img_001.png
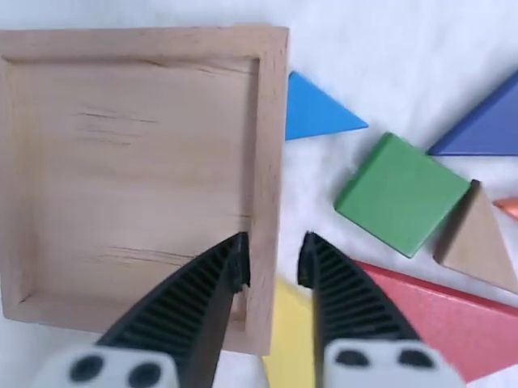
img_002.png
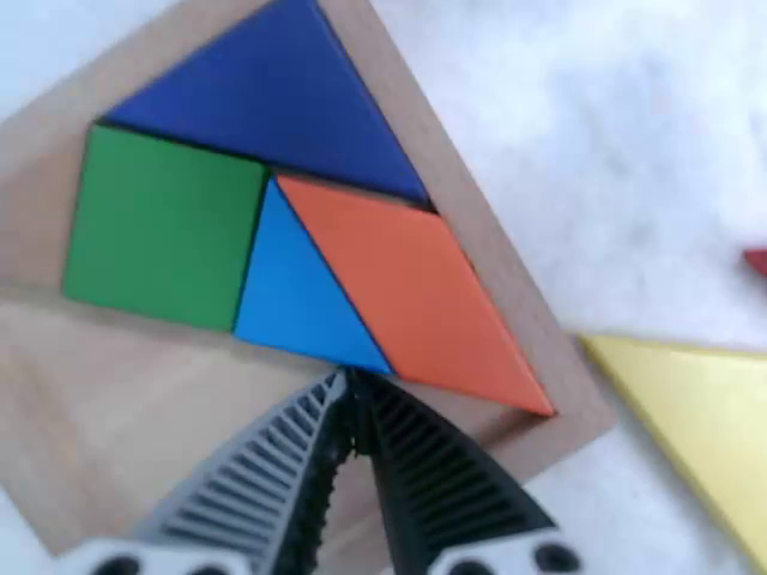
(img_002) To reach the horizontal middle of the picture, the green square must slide right.
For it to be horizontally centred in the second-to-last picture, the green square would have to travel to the left.
